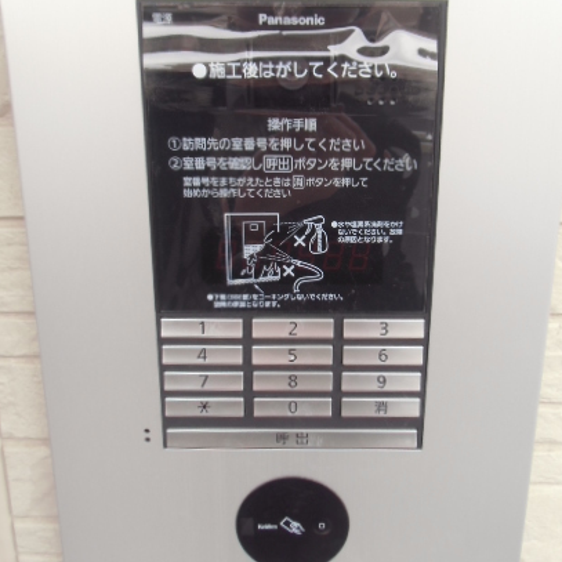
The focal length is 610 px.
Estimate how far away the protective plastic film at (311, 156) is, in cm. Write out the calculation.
Endpoints: (292, 1), (292, 313)
True span ≈ 14.6 cm
Span in pixels = 313 − 1 = 312 px
Distance from the camera = focal length × true span ÷ span in pixels = 610 × 14.6 ÷ 312 = 28.5 cm
